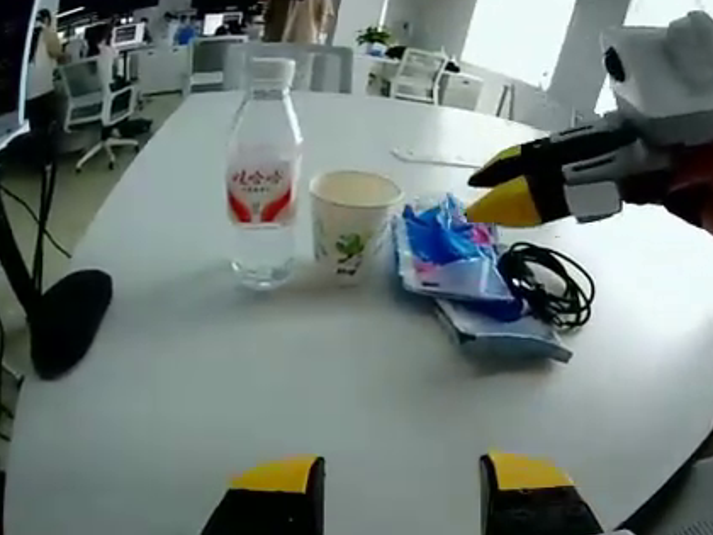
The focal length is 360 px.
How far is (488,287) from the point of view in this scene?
0.28 meters

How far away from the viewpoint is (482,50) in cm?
369.9

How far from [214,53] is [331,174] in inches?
105.81

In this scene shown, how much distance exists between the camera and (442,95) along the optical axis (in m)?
3.25

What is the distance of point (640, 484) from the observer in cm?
16.3

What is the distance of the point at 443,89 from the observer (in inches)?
126.39

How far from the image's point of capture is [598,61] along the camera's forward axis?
2218mm

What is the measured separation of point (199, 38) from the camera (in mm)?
2158

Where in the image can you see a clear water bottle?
[262, 175]

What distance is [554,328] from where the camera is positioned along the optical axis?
279 millimetres

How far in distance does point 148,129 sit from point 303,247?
3.32m

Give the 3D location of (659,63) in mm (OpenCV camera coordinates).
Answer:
(150, -114, 113)

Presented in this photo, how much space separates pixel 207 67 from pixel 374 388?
2.84m

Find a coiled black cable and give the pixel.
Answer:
[547, 284]

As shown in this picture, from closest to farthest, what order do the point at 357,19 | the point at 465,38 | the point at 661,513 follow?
1. the point at 661,513
2. the point at 465,38
3. the point at 357,19

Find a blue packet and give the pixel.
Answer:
[452, 257]

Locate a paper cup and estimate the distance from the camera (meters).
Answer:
(353, 219), 0.260 meters

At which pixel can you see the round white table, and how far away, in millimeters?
(240, 406), 202 millimeters

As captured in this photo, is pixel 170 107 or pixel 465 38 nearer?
pixel 170 107

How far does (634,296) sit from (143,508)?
542mm

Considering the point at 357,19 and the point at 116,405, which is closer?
the point at 116,405

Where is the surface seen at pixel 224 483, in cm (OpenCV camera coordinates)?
(-7.6, 11.3, 16.0)
